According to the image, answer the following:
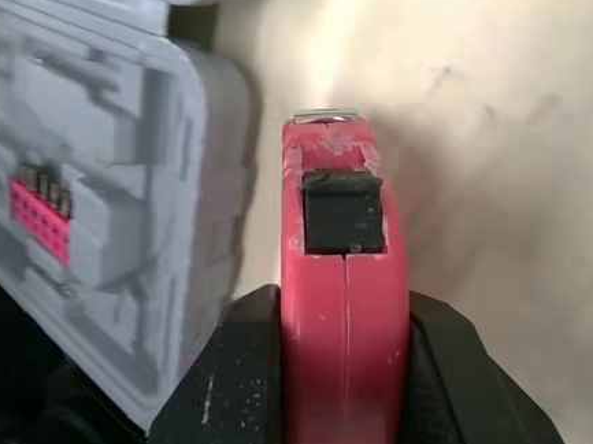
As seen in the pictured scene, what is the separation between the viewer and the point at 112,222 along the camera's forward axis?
16.4 cm

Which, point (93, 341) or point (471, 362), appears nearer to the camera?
point (471, 362)

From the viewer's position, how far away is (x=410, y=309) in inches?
3.19

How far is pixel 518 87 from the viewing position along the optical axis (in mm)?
96

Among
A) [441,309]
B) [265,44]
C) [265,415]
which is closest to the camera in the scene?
[265,415]

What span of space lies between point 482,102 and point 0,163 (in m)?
0.188

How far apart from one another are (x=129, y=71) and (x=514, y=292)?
112 millimetres

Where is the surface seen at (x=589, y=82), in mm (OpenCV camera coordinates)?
(48, -23, 89)

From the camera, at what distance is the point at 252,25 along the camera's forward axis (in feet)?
0.424

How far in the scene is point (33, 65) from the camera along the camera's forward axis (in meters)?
0.171

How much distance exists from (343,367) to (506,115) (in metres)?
0.057

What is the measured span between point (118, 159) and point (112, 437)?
5.24 inches

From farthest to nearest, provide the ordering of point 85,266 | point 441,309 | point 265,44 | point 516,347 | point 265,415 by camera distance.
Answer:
point 85,266, point 265,44, point 516,347, point 441,309, point 265,415

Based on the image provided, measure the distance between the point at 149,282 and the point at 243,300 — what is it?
0.317ft

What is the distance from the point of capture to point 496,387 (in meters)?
0.065

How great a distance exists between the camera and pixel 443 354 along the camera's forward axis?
7.0 cm

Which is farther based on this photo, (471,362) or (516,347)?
(516,347)

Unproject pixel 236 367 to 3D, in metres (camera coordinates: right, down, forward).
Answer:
(-0.008, 0.019, 0.068)

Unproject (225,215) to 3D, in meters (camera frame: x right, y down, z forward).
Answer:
(-0.018, -0.001, 0.136)

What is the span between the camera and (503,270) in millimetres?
103

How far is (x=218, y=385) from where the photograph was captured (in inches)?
2.57

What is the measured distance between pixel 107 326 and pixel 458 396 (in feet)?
0.522

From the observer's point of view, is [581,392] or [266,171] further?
[266,171]
